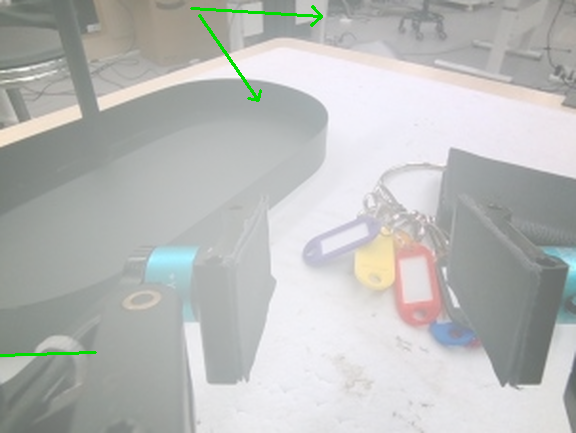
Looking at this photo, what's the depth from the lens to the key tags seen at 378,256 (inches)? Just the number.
8.7
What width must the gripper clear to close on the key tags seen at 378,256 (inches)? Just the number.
0.8
